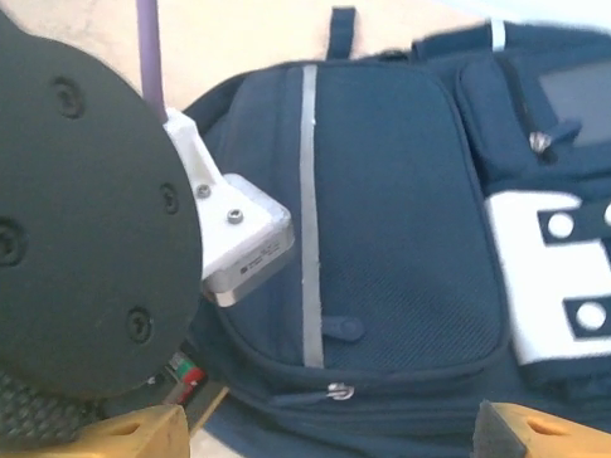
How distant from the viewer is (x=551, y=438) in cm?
7.2

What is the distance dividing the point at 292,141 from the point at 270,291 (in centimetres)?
10.5

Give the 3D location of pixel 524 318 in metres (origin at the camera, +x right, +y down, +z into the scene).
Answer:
(0.118, 0.048, 0.259)

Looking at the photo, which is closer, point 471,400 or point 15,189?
point 15,189

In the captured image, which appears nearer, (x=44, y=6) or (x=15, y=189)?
(x=15, y=189)

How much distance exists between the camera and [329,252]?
27.0cm

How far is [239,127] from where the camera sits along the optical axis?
12.74 inches

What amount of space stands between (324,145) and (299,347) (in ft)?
0.441

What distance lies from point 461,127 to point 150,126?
26.5cm

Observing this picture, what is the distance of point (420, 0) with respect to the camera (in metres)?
0.555

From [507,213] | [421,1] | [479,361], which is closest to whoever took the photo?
[479,361]

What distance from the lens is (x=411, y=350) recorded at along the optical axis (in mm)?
237

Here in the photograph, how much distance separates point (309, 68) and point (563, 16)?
0.378 m

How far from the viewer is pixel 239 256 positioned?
0.577ft

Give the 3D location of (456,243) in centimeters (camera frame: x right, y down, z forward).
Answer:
(8.5, 0.8, 27.3)

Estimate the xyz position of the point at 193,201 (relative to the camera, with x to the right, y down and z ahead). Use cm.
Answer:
(-2.4, -0.6, 10.7)

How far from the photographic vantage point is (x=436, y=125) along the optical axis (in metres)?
0.328

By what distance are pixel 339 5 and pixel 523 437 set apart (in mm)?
565

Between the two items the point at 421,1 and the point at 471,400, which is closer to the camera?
the point at 471,400

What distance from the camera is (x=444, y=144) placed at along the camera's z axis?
0.317m

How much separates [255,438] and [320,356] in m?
0.062

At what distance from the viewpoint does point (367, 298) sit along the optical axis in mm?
254

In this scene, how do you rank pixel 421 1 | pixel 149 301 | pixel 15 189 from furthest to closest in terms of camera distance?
pixel 421 1, pixel 149 301, pixel 15 189
